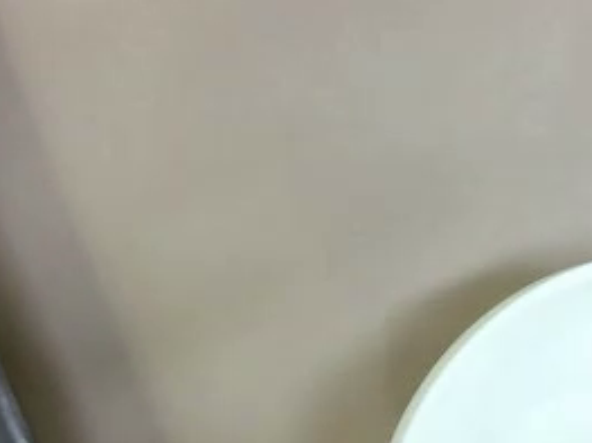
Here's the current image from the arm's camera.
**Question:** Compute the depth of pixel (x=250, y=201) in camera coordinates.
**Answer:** about 18.5 centimetres

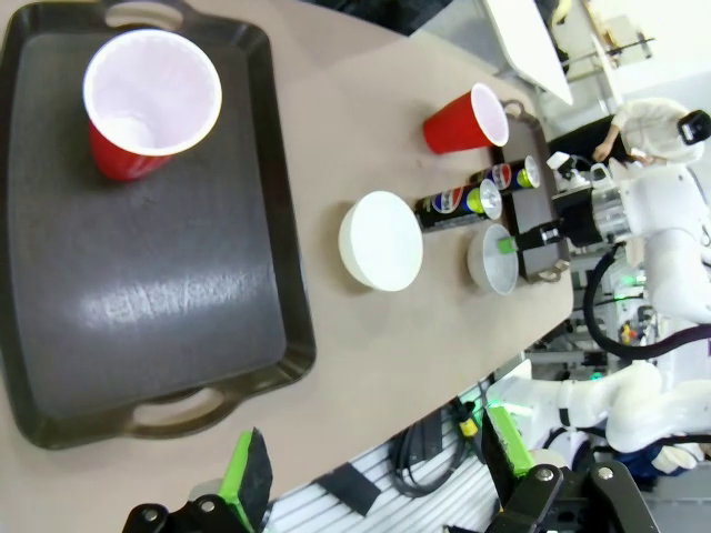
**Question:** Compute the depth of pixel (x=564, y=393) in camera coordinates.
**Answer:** about 82.4 centimetres

